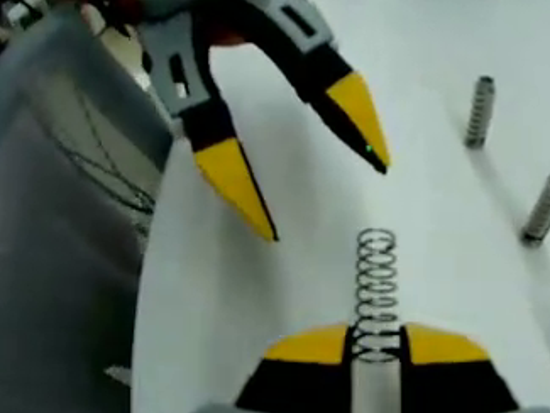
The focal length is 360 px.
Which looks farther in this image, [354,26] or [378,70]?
[354,26]

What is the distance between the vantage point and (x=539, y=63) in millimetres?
275

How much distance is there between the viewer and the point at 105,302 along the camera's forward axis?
28.2 centimetres

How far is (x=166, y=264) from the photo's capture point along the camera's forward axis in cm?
23.2

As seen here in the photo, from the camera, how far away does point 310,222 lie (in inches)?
8.89

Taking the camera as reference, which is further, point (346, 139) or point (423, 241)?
point (423, 241)

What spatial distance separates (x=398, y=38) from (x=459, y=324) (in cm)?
31.9

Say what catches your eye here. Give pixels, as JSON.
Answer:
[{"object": "spring", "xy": [374, 290]}]

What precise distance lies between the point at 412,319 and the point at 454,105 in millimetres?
190

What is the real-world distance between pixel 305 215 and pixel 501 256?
12.5cm

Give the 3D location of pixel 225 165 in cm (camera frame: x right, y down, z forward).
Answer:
(-2.1, -1.7, 15.2)

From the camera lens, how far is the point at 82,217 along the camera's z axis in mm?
281

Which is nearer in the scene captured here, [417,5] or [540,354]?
[540,354]

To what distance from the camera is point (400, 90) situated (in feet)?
0.946

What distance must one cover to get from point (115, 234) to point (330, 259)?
9.11 inches

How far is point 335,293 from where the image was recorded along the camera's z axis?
0.193m

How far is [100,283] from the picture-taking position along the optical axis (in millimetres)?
280

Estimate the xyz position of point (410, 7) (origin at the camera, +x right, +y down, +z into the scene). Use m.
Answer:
(0.171, -0.270, 0.402)
